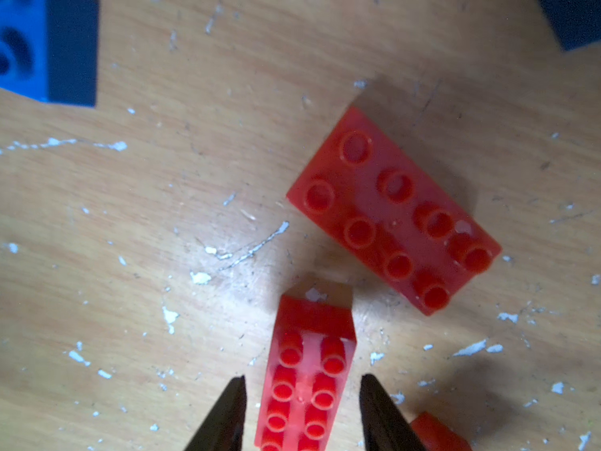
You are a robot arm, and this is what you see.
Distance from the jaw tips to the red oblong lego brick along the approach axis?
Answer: Approximately 0.8 centimeters.
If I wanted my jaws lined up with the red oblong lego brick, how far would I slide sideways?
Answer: It's 0.3 centimeters right.
